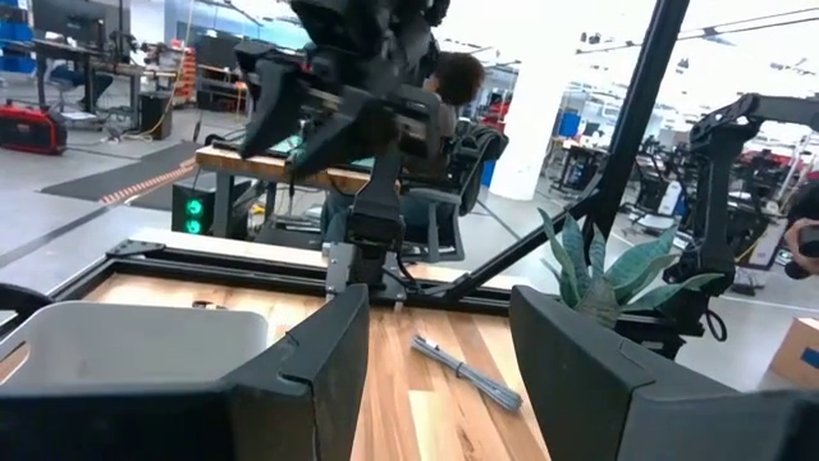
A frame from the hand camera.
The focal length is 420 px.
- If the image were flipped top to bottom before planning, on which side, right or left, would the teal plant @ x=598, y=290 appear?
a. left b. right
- b
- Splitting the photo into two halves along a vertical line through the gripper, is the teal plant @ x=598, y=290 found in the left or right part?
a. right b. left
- a
